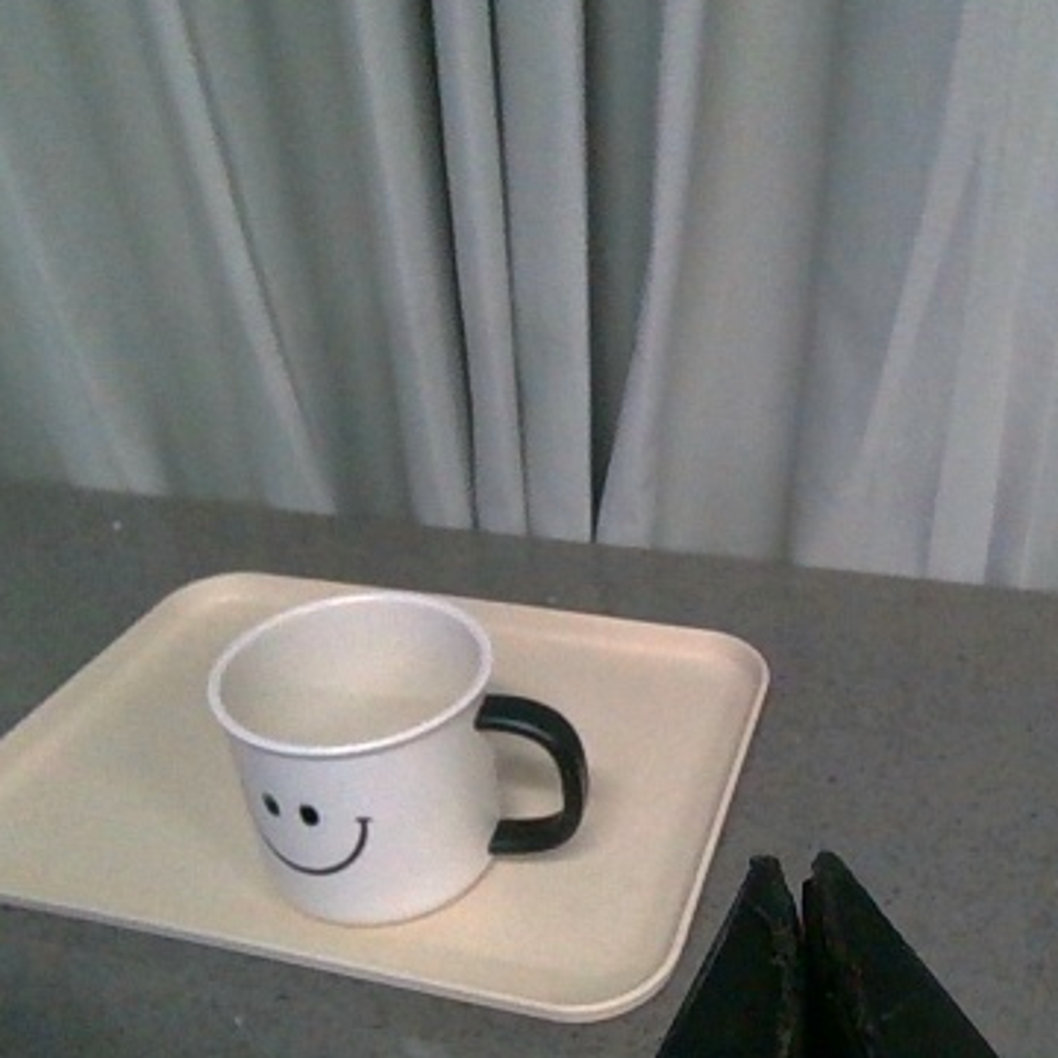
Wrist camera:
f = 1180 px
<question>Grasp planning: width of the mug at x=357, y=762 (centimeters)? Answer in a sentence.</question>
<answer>The mug at x=357, y=762 measures 9.6 centimeters across.</answer>
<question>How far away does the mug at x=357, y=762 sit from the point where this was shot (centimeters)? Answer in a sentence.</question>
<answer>The range from the camera to the mug at x=357, y=762 is 35.7 centimeters.</answer>
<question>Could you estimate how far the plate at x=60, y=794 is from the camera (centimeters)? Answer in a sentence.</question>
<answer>In this image, the depth of the plate at x=60, y=794 is roughly 47.8 centimeters.</answer>
